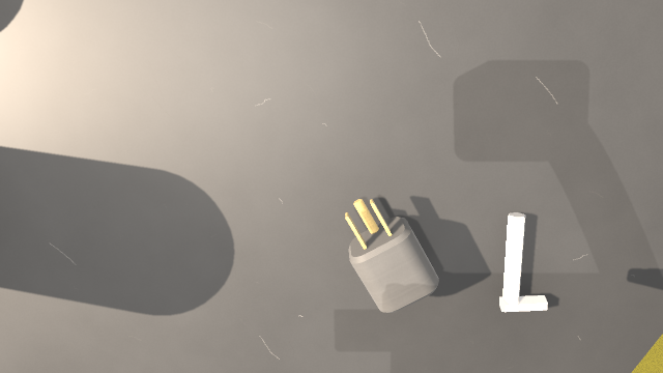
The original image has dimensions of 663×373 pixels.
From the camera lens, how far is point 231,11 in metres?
0.18

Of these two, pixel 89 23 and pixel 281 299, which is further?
pixel 281 299

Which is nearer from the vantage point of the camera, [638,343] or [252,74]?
[252,74]

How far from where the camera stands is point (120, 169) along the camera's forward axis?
0.20 metres

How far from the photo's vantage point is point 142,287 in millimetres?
212

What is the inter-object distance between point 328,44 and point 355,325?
145mm

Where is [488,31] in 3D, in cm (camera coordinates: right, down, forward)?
(7.0, -6.9, 17.8)

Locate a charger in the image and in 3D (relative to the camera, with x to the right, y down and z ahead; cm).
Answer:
[390,260], at (2.6, 3.2, 17.5)

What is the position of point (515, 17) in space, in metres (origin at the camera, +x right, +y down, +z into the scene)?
(0.081, -0.075, 0.177)

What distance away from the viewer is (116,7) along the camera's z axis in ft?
0.58

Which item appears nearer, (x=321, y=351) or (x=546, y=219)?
(x=546, y=219)

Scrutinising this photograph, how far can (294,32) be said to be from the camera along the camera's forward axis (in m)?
0.18

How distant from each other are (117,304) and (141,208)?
57 mm

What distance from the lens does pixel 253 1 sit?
176 millimetres

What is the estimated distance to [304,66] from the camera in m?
0.18

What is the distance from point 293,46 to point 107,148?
0.10 m

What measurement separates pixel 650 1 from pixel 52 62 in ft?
0.88

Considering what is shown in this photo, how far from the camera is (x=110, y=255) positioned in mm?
207

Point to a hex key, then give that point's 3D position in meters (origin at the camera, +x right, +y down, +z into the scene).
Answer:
(514, 270), at (0.091, 0.042, 0.200)
